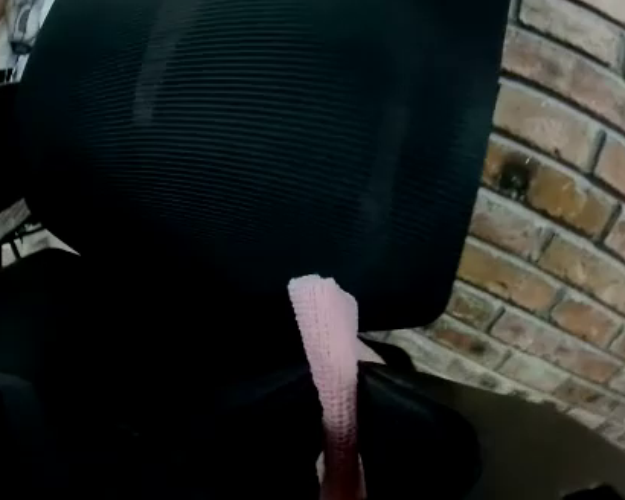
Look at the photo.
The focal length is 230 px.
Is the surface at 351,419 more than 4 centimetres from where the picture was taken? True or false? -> True
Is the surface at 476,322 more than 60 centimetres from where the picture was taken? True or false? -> False
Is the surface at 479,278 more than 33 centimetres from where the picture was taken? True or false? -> False
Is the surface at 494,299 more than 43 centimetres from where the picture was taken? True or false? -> False
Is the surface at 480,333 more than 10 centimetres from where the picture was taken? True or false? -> True
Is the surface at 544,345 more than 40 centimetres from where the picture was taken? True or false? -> False
